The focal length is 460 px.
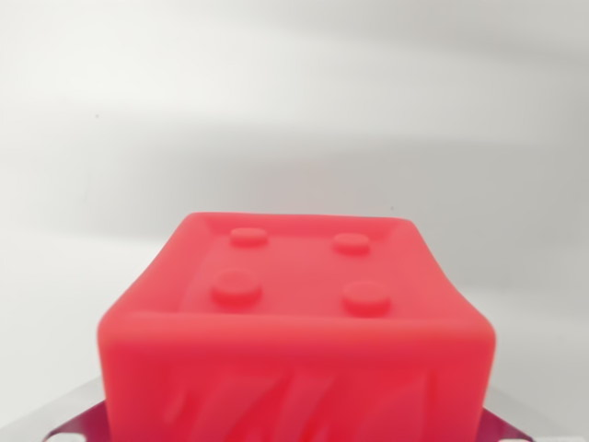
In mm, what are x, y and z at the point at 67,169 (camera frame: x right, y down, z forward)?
(-87, -20, 174)

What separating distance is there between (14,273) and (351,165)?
0.455 ft

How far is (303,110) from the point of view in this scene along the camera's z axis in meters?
0.167

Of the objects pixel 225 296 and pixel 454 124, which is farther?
pixel 454 124

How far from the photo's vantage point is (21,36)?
16.1cm

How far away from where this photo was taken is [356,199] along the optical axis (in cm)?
17.5

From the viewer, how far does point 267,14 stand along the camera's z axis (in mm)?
158

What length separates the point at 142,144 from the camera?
17.1 centimetres

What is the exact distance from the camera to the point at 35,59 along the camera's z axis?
16.3 cm

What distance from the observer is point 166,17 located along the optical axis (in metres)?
0.158

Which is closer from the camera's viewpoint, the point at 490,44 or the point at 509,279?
the point at 490,44

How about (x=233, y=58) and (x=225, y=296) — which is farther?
(x=233, y=58)

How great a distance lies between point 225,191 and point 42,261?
0.256ft

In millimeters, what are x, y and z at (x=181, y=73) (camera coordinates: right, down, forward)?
(-42, -52, 163)

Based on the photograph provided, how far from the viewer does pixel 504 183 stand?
173 mm

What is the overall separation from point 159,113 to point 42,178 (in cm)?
5.1

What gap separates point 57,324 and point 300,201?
0.368 ft

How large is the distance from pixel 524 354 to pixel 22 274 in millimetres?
205

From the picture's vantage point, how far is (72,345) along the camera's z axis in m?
0.195

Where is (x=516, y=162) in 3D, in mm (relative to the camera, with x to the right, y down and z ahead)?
(78, -22, 171)

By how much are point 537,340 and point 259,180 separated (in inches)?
5.14

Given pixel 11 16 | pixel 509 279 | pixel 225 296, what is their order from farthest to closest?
1. pixel 509 279
2. pixel 11 16
3. pixel 225 296

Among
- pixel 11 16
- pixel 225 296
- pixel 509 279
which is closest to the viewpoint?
pixel 225 296
